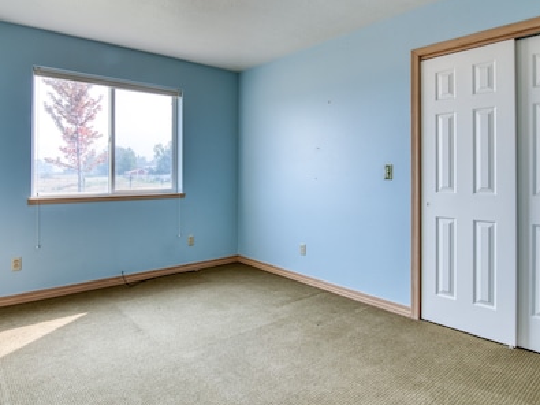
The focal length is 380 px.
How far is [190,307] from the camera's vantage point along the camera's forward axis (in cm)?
321

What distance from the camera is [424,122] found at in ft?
9.82

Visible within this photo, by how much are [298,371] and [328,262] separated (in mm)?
1581

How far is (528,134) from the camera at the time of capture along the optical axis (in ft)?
8.35

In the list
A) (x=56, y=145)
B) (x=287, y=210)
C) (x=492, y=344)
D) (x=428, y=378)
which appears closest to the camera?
(x=428, y=378)

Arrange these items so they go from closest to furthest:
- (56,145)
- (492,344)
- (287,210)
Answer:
1. (492,344)
2. (56,145)
3. (287,210)

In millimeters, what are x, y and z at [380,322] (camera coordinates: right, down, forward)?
(834, 904, 3028)

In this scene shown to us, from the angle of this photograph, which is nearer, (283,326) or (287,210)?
(283,326)

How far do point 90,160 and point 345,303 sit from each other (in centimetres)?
272

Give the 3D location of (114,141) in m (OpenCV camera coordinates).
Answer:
(-1.58, -0.62, 3.66)

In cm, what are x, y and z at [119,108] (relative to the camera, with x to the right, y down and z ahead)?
(-155, -96, 369)

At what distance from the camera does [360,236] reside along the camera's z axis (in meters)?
3.46

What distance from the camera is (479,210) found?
9.05 ft

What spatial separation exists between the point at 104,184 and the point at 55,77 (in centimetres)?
109

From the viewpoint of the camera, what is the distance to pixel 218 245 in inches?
181

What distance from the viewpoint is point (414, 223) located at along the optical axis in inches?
121

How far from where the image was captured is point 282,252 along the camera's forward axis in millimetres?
4236

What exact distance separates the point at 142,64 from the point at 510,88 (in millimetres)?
3231

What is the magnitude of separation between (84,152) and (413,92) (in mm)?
2982

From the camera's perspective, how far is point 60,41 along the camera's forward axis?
10.6ft

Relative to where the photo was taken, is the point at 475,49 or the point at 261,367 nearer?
the point at 261,367

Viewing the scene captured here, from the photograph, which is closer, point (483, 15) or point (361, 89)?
point (483, 15)

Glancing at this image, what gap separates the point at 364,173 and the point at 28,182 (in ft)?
9.74
